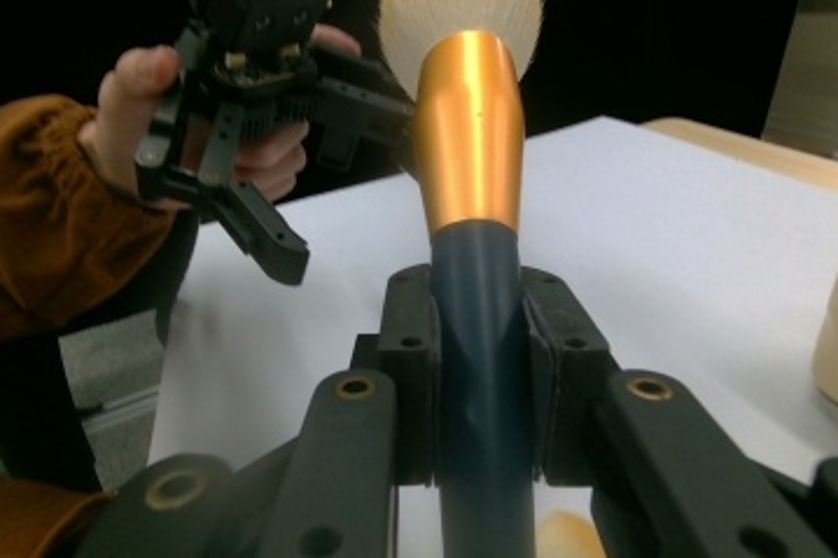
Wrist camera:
teleop here, will the gold ferrule at (470, 110) fit between the pads at 0.9 cm open?

nope

the depth at the gold ferrule at (470, 110)?

8.8 cm

